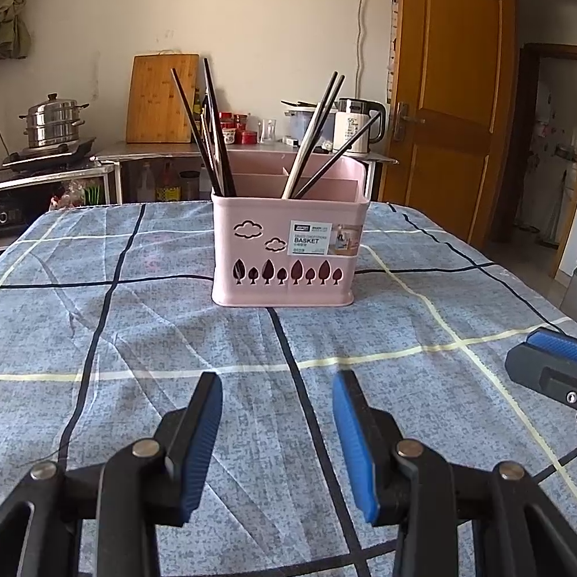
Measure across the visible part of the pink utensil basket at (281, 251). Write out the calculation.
Physical size ≈ 13.9 cm
Edge pixels: (214, 228), (362, 228)
Size in pixels = 362 - 214 = 148 px
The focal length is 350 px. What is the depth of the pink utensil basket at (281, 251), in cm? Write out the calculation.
Distance from the camera = focal length × physical size / size in pixels = 350 × 13.9 / 148 = 32.9 cm
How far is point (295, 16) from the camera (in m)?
1.343
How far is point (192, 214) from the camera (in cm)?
58.0
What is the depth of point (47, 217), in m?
0.556
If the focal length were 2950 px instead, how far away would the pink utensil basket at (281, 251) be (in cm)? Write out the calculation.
Distance from the camera = focal length × physical size / size in pixels = 2950 × 13.9 / 148 = 277.1 cm
